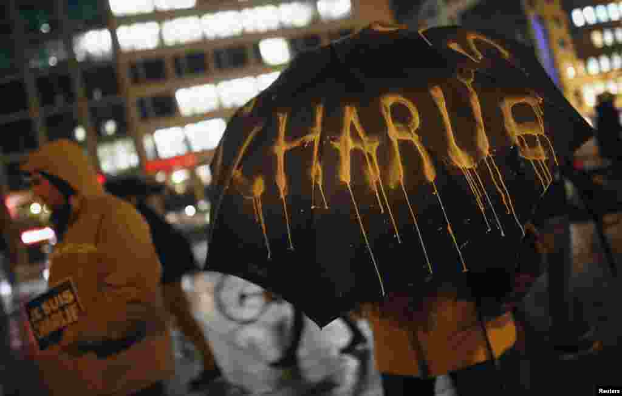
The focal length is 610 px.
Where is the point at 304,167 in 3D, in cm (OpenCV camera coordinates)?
(-2, -10, 202)

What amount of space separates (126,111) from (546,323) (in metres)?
59.7

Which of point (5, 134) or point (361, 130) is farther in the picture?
point (5, 134)

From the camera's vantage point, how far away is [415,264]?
2004mm

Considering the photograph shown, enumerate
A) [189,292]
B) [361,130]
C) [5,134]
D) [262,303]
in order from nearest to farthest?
[361,130]
[262,303]
[189,292]
[5,134]

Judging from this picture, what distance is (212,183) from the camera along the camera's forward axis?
2.45 metres

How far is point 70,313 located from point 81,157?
833 millimetres

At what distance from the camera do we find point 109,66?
61.7m

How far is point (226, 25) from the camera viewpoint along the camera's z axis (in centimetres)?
6588

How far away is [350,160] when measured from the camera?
6.45ft

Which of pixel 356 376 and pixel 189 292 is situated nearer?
pixel 356 376

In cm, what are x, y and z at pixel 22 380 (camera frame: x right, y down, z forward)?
(-374, 236, 788)

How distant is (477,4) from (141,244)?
79.3 m

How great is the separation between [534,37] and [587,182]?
74.6 metres

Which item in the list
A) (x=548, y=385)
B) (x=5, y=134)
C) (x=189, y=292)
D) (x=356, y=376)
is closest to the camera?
(x=548, y=385)

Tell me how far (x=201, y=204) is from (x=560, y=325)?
163ft

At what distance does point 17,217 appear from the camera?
52.7m

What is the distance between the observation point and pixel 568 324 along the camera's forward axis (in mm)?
4891

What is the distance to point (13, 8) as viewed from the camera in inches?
2335

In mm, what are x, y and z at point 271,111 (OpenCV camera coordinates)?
(-139, -307, 2164)

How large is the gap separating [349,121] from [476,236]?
1.87ft

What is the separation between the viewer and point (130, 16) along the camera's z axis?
2507 inches

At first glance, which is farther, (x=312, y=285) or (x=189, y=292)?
(x=189, y=292)
